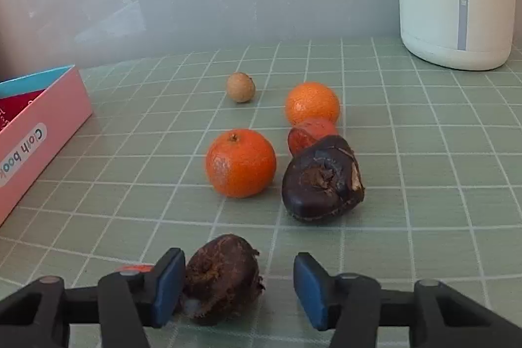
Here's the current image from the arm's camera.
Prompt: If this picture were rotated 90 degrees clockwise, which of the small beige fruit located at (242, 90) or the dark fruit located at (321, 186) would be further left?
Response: the dark fruit

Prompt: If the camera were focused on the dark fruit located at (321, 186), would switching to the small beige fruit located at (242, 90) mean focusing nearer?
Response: no

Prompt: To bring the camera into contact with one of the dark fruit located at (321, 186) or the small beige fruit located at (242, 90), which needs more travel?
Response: the small beige fruit

